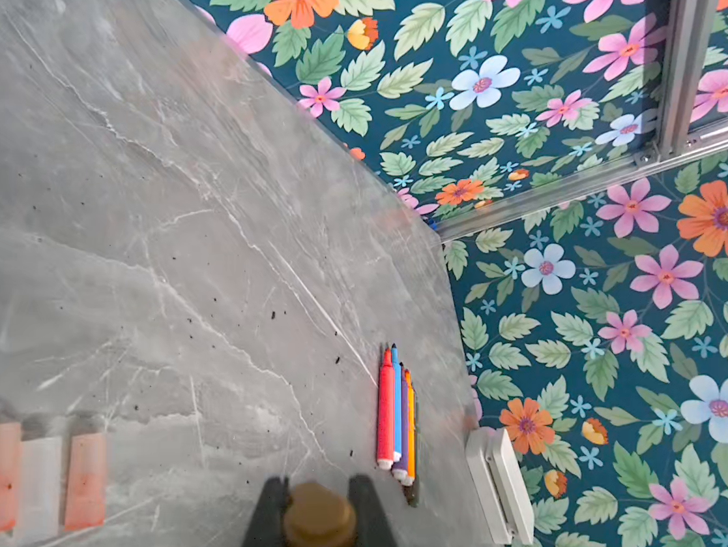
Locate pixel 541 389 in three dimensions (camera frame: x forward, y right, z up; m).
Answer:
(0.818, 0.308, -0.191)

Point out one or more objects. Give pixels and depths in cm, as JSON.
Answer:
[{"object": "brown cap", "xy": [318, 540], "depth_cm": 7.4}]

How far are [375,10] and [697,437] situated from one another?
73.0 centimetres

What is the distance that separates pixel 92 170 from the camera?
0.235 meters

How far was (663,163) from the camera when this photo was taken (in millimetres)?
779

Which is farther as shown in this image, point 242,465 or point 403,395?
point 403,395

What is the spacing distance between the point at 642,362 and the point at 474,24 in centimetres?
57.8

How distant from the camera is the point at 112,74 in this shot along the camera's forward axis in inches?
10.32

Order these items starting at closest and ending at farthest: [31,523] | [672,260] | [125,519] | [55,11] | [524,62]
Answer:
[31,523], [125,519], [55,11], [524,62], [672,260]

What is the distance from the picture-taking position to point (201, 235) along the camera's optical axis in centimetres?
30.0

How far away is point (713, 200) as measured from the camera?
752 millimetres

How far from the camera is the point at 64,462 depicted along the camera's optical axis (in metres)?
0.182

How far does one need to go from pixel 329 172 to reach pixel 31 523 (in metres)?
0.413

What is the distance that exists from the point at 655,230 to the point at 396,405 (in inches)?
22.92

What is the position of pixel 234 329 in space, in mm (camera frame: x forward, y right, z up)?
(307, -95, -37)

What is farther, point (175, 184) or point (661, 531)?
point (661, 531)

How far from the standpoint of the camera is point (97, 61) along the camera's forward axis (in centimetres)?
25.4

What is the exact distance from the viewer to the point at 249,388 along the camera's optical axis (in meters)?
0.307
